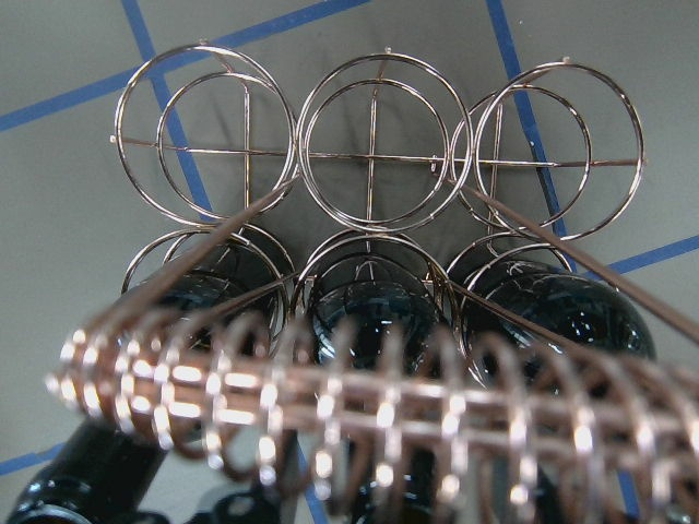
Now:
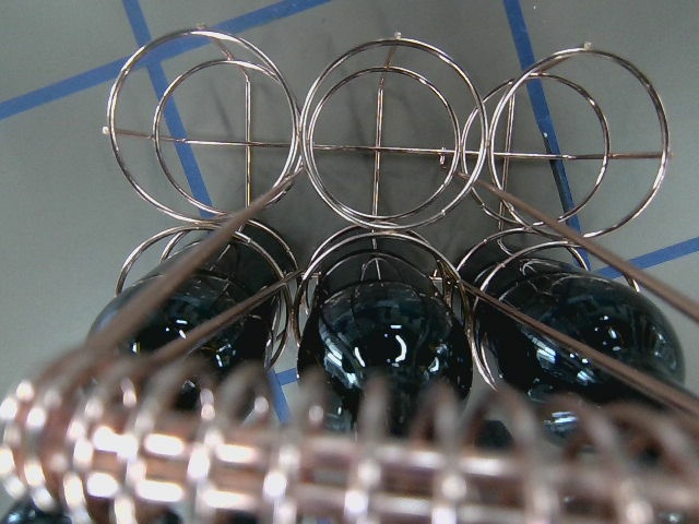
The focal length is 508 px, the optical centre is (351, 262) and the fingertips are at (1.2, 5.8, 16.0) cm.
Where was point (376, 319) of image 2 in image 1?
[367, 315]
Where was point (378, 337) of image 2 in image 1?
[369, 332]
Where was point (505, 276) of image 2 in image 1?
[491, 277]
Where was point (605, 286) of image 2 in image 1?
[584, 284]
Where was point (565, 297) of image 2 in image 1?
[545, 294]
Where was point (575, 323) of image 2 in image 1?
[553, 318]
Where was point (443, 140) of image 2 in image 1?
[434, 148]
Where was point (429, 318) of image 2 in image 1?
[418, 314]
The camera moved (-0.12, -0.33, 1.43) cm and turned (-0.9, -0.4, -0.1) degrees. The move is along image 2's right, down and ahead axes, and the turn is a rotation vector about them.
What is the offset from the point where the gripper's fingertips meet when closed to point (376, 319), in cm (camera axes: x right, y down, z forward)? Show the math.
Same point in image 1: (367, 315)
Lens distortion: small
Corrected for the turn = (367, 315) rotated by (0.9, 0.4, 0.1) degrees = (370, 307)
Parallax in y = 307 - 319 = -12 px
Pixels from centre = 307 - 262 = 45 px
Depth = (focal length * move down - pixels from centre * move ahead) / parallax = (508 * (-0.33) - 45 * 1.43) / (-12) = (-167.64 - 64.35) / (-12) = -231.99 / (-12) = 19.3 cm
Right of the camera = (x - centre x) * depth / focal length = (376 - 351) * 19.3 / 508 = 0.9 cm
Down from the camera = (y - centre y) * depth / focal length = (319 - 262) * 19.3 / 508 = 2.2 cm
From the fingertips = (right, down, depth) - fingertips = (0.9, 2.2, 19.3) - (1.2, 5.8, 16.0) = (-0.3, -3.6, 3.3) cm
Between the fingers? no
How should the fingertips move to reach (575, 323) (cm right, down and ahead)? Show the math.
Same point in image 1: (553, 318)
Lens distortion: small
Corrected for the turn = (553, 318) rotated by (0.9, 0.4, 0.1) degrees = (557, 310)
Parallax in x = 557 - 575 = -18 px
Pixels from centre = 557 - 351 = 206 px
Depth = (focal length * move right - pixels from centre * move ahead) / parallax = (508 * (-0.12) - 206 * 1.43) / (-18) = (-60.96 - 294.58) / (-18) = -355.54 / (-18) = 19.8 cm
Right of the camera = (x - centre x) * depth / focal length = (575 - 351) * 19.8 / 508 = 8.7 cm
Down from the camera = (y - centre y) * depth / focal length = (323 - 262) * 19.8 / 508 = 2.4 cm
From the fingertips = (right, down, depth) - fingertips = (8.7, 2.4, 19.8) - (1.2, 5.8, 16.0) = (7.5, -3.4, 3.8) cm
Between the fingers? no
